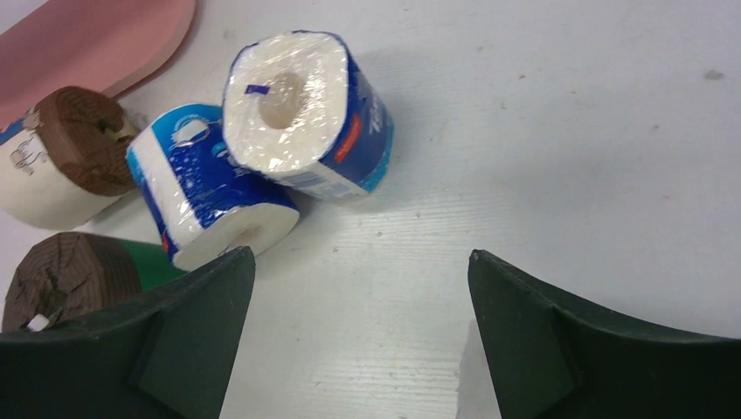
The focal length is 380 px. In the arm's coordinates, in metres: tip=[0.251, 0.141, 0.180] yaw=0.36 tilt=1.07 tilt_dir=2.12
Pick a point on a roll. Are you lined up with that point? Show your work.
Roll: pixel (307, 118)
Going straight down, the gripper lands at: (433, 265)
Error right in the image ≈ -0.061 m
Error up in the image ≈ 0.093 m
Image right, in the arm's axes = (cos(yaw), sin(yaw)) = (cos(0.36), sin(0.36)) = (0.936, 0.352)
Image up, in the arm's axes = (-sin(yaw), cos(yaw)) = (-0.352, 0.936)
Move = error right × image right + error up × image up = -0.061 × (0.936, 0.352) + 0.093 × (-0.352, 0.936) = (-0.090, 0.066) m
Target = tip + move = (0.251, 0.141) + (-0.090, 0.066) = (0.161, 0.207) m
Distance to move = √((-0.090)² + 0.066²) = 0.112 m
Lined up (within 0.02 m)? 0.112 ≥ 0.02, so no
